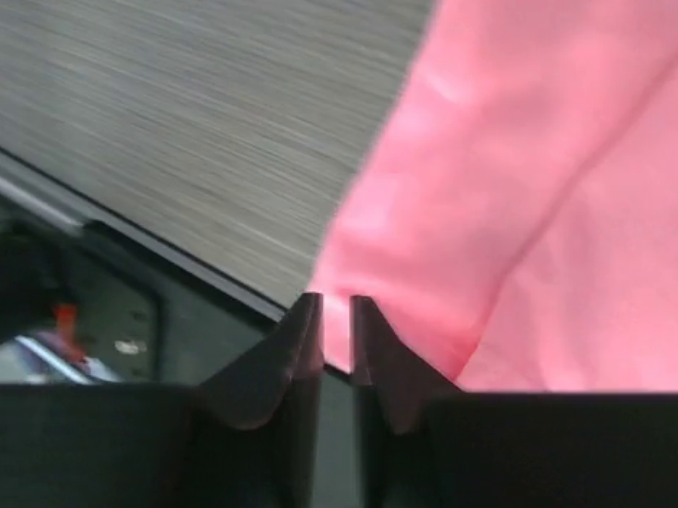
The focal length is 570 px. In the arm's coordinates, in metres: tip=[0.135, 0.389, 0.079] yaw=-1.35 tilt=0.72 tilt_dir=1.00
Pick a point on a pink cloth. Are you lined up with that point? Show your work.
Pink cloth: at (570, 214)
Going straight down, the gripper lands at: (437, 231)
Gap right in the picture ≈ 0.044 m
Gap up in the picture ≈ 0.015 m
Picture right, in the arm's axes = (cos(yaw), sin(yaw)) = (cos(-1.35), sin(-1.35)) = (0.219, -0.976)
Picture up, in the arm's axes = (-sin(yaw), cos(yaw)) = (0.976, 0.219)
Move = gap right × picture right + gap up × picture up = 0.044 × (0.219, -0.976) + 0.015 × (0.976, 0.219) = (0.024, -0.040) m
Target = tip + move = (0.135, 0.389) + (0.024, -0.040) = (0.159, 0.349) m
Distance to move = √(0.024² + (-0.040)²) = 0.047 m
Lined up (within 0.02 m)? 0.047 ≥ 0.02, so no
